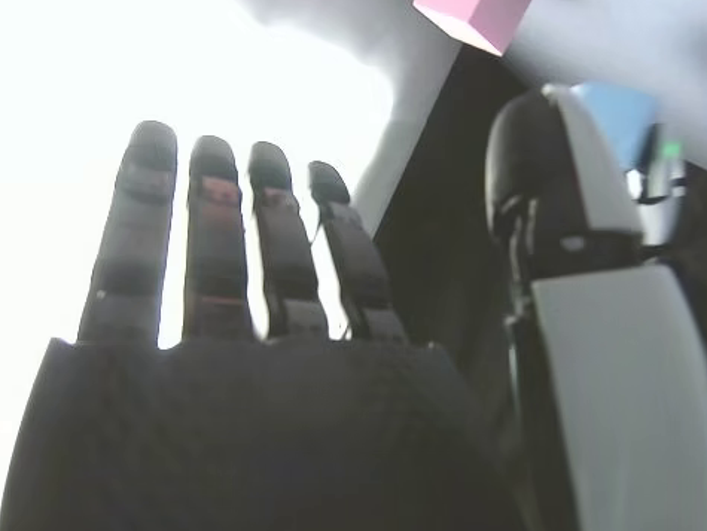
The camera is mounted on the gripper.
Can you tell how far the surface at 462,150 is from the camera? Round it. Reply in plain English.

In this image, the depth of the surface at 462,150 is roughly 111 cm.

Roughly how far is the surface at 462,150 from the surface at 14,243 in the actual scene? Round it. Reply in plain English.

The surface at 462,150 and the surface at 14,243 sit about 85 cm from each other.

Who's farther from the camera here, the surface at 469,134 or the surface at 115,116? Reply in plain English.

Of the surface at 469,134 and the surface at 115,116, the one farther from the camera is the surface at 469,134.

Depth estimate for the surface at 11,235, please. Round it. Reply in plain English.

The distance from the camera to the surface at 11,235 comes out to 58 cm.

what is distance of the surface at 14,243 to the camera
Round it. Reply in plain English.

The distance from the camera to the surface at 14,243 comes out to 59 cm.

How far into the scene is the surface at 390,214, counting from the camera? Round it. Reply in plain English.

The distance from the camera to the surface at 390,214 comes out to 114 cm.

